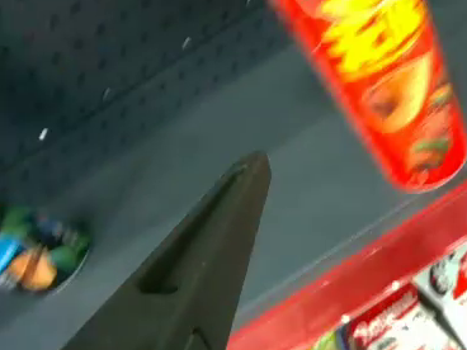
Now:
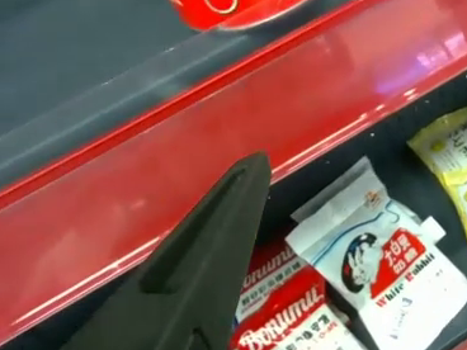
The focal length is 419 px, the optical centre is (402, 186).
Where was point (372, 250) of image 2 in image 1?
[452, 263]
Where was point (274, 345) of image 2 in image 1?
[382, 335]
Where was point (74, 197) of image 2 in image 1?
[352, 272]
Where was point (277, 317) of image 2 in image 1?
[382, 314]
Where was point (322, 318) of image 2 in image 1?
[417, 315]
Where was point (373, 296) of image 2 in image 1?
[455, 297]
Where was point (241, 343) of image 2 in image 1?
[357, 332]
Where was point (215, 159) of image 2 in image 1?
[411, 251]
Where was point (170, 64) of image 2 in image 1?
[389, 207]
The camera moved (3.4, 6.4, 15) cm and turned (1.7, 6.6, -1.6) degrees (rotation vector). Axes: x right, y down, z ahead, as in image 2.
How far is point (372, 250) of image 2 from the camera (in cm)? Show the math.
Match in image 1: (452, 263)
Lens distortion: small
With the camera's turn undone = (452, 263) rotated by (-1.7, -6.6, 1.6) degrees = (401, 276)
Shift in x = 401 − 372 = 29 px
Pixels from centre = 401 − 402 = -1 px
Depth = (focal length × move right − pixels from centre × move ahead) / shift = (419 × 3.4 − (-1) × 15) / 29 = (1424.6 − (-15)) / 29 = 1439.6 / 29 = 49.6 cm
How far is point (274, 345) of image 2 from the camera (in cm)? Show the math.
Match in image 1: (382, 335)
Lens distortion: small
With the camera's turn undone = (382, 335) rotated by (-1.7, -6.6, 1.6) degrees = (328, 350)
Shift in x = 328 − 274 = 54 px
Pixels from centre = 328 − 402 = -74 px
Depth = (focal length × move right − pixels from centre × move ahead) / shift = (419 × 3.4 − (-74) × 15) / 54 = (1424.6 − (-1110)) / 54 = 2534.6 / 54 = 46.9 cm
